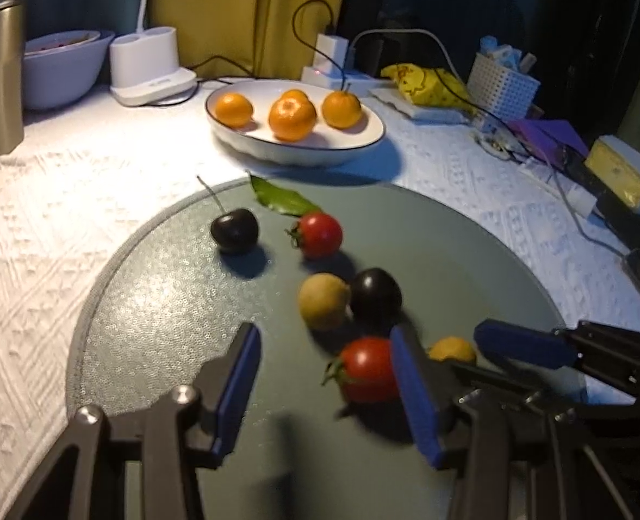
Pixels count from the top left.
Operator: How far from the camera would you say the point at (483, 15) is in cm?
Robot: 52.4cm
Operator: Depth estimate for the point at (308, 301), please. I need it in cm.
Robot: 15.3cm
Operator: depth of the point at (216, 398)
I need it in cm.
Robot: 7.6cm
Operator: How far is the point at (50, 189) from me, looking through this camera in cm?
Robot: 19.2cm
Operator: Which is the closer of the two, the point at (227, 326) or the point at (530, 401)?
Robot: the point at (530, 401)
